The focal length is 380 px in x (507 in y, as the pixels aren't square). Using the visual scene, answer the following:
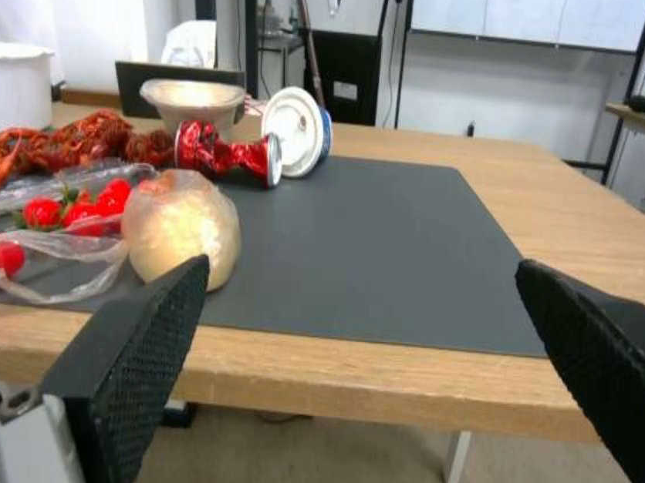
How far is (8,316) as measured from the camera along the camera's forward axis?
0.256 m

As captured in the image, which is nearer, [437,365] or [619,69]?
[437,365]

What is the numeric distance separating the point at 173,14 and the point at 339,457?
0.977 metres

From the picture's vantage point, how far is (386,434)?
1162 millimetres

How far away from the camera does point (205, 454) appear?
105.9 cm

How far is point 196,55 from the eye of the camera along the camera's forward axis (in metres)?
0.738

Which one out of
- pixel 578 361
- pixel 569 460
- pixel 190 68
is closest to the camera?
pixel 578 361

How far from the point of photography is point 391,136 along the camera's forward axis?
2.429 ft

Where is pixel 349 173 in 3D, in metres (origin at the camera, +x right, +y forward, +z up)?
(0.038, 0.531, 0.071)

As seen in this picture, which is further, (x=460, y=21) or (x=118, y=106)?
(x=460, y=21)

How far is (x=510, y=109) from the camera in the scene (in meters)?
2.838

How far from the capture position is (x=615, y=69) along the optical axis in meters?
2.710

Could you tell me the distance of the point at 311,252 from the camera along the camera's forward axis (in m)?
0.342

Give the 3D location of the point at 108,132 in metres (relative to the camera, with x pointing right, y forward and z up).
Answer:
(-0.278, 0.494, 0.107)

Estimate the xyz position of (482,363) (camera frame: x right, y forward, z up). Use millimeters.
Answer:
(103, 236, -59)

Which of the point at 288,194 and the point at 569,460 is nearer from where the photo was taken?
the point at 288,194

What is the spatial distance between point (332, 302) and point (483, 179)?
0.360 m

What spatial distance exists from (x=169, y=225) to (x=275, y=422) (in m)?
1.002

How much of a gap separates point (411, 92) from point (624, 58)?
1541 mm

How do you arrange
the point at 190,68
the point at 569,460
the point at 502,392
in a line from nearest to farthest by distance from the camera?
the point at 502,392 → the point at 190,68 → the point at 569,460

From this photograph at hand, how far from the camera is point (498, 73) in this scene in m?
2.766

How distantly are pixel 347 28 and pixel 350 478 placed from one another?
87.55 inches

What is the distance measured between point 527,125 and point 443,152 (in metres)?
2.649
